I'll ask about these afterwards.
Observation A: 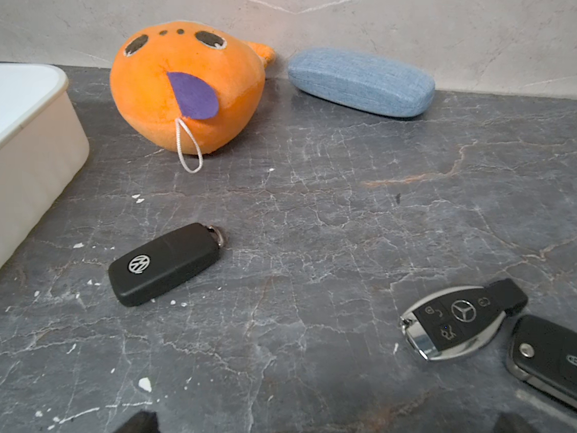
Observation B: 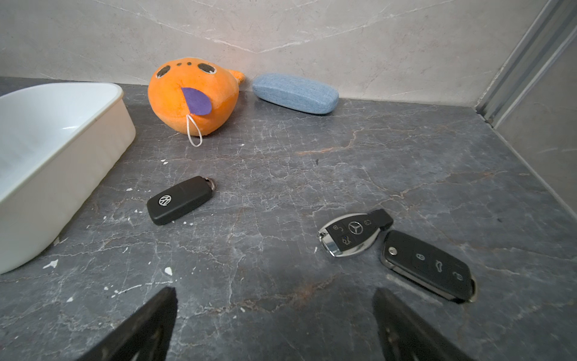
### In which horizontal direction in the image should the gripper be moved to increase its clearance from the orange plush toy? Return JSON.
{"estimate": "right"}

